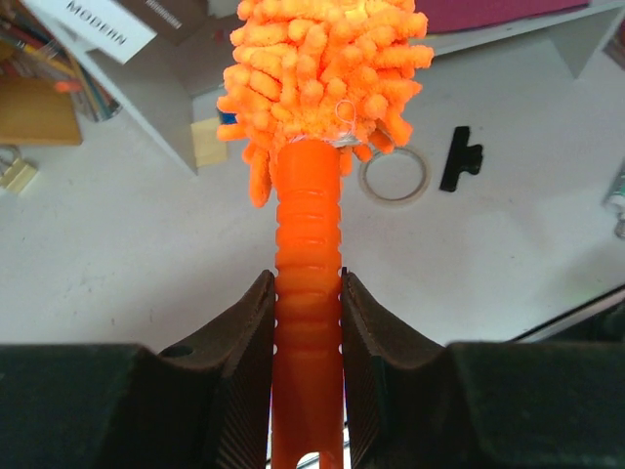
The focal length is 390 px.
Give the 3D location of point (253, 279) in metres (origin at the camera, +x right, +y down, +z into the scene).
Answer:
(-0.078, 0.060, 0.502)

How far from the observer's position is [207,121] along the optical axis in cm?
59.6

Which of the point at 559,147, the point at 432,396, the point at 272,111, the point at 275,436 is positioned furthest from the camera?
the point at 559,147

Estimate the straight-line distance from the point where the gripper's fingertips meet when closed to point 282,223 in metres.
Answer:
0.025

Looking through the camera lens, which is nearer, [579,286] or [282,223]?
[282,223]

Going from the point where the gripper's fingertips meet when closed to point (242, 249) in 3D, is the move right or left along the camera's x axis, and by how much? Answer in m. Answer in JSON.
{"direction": "left", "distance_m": 0.093}

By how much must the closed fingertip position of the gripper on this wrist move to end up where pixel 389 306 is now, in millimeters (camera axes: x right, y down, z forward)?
(93, 69, 310)

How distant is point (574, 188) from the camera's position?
18.51 inches

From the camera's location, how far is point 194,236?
539mm

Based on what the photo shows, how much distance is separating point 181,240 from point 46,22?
0.291 meters

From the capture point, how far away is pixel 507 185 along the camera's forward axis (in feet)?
1.596

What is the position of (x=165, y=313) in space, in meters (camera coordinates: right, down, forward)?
(-0.195, 0.105, 0.506)

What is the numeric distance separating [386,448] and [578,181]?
0.524m

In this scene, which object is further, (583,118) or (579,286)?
(583,118)

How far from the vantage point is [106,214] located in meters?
0.579

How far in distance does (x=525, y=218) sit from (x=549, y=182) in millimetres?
59

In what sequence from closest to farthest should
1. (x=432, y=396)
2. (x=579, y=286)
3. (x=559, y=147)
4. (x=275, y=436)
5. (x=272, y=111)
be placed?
(x=432, y=396), (x=275, y=436), (x=272, y=111), (x=579, y=286), (x=559, y=147)

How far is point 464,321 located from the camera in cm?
43.9

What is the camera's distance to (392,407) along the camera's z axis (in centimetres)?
5.7

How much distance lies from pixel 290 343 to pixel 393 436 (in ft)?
0.225

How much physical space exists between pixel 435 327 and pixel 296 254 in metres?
0.355

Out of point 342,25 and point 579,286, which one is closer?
point 342,25

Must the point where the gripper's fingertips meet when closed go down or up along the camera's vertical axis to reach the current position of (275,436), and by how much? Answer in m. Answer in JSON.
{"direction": "down", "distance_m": 0.047}

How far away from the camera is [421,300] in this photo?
0.456 meters

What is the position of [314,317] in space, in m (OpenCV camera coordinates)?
(0.001, 0.028, 0.131)

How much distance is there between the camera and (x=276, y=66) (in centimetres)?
14.3

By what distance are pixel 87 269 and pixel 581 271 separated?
645 millimetres
